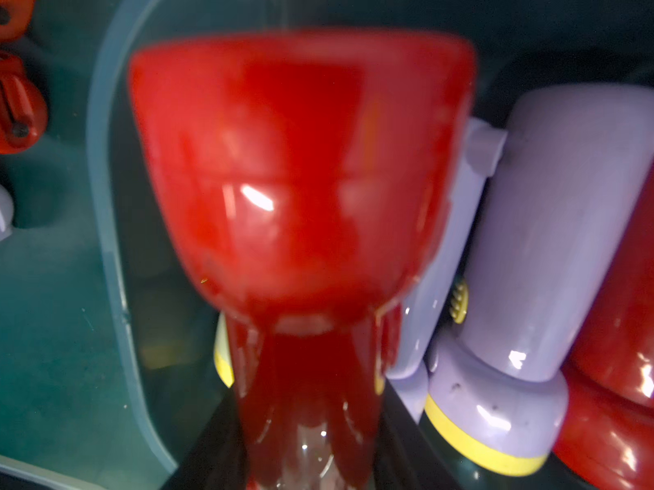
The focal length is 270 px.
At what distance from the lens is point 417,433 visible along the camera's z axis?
71mm

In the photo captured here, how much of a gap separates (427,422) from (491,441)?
2.2 cm

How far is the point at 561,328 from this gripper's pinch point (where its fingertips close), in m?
0.087

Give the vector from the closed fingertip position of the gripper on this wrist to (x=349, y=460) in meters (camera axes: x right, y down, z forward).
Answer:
(0.014, 0.002, -0.028)

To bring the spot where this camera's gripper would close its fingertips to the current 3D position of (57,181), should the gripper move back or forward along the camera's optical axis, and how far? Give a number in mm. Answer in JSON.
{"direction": "forward", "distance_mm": 32}

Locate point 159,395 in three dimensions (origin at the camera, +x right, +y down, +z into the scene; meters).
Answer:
(-0.057, 0.047, 0.089)

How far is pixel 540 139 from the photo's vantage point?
0.086 metres

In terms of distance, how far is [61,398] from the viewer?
0.184 meters

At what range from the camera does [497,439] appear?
10.4 centimetres

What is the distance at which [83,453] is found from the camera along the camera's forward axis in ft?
0.668

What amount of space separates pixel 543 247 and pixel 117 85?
122 millimetres

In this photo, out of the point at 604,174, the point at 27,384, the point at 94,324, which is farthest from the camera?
the point at 27,384

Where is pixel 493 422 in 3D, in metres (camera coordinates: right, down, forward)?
(0.057, 0.057, 0.104)

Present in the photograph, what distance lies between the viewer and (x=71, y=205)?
133 mm

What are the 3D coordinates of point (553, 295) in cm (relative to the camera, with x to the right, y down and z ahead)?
(7.0, 1.4, 9.4)

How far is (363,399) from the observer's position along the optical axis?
0.066 meters

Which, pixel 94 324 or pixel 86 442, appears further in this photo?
pixel 86 442

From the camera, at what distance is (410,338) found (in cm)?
10.6

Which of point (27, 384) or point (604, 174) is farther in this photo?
point (27, 384)

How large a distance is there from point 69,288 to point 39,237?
0.032 meters

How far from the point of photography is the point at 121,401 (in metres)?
0.181

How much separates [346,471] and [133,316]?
0.069 meters

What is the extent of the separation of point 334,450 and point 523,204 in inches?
3.37

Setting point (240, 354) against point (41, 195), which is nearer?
point (240, 354)

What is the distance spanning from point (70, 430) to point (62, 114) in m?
0.217

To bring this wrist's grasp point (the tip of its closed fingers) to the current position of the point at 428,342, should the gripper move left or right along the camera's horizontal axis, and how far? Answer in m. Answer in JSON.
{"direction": "right", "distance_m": 0.049}

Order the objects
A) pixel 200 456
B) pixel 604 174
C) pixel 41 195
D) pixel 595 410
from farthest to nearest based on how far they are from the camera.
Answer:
1. pixel 41 195
2. pixel 595 410
3. pixel 604 174
4. pixel 200 456
